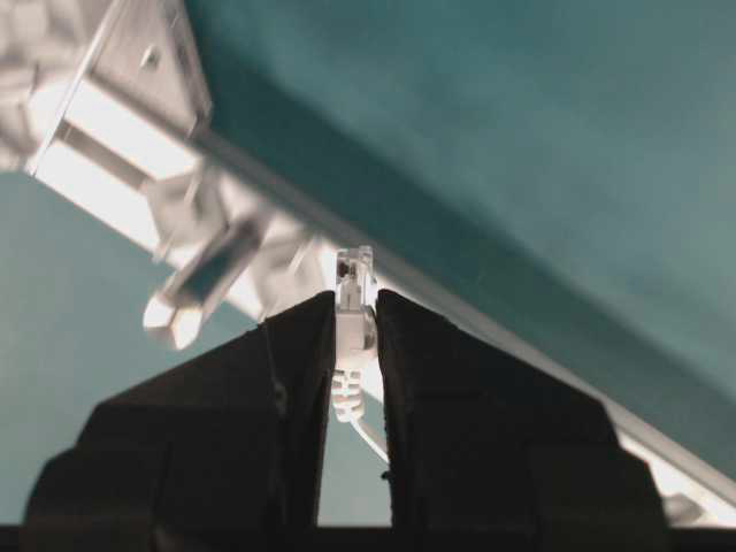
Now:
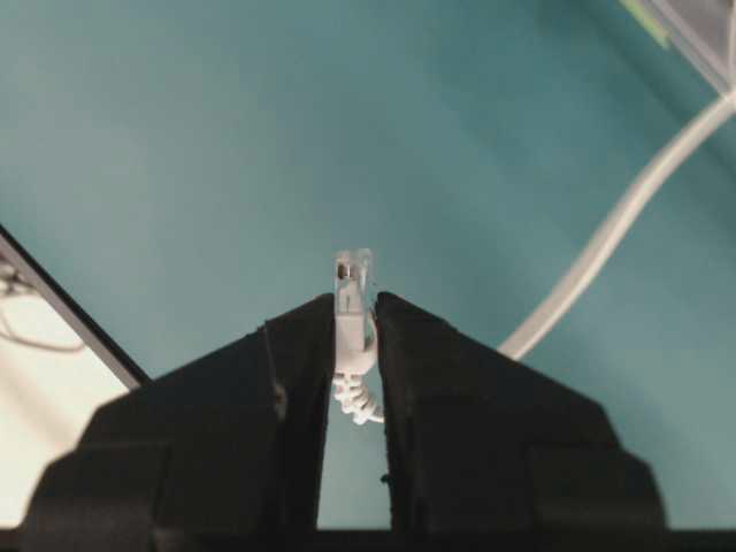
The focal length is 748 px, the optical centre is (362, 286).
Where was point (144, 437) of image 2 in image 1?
on the gripper
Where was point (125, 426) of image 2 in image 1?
on the gripper
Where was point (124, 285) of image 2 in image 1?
out of view
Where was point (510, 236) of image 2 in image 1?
[105, 384]
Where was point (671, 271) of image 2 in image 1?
hidden
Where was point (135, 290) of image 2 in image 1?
out of view
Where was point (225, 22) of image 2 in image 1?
out of view
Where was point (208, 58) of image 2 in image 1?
out of view
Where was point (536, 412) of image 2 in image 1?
on the gripper
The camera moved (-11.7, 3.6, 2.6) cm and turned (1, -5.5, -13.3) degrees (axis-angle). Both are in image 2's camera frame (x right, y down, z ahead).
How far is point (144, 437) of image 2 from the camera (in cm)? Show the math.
In image 1: it moves with the camera, so can't triangulate
Estimated depth ≈ 7.8 cm
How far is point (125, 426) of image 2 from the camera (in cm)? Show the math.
In image 1: it moves with the camera, so can't triangulate
Estimated depth ≈ 8.0 cm
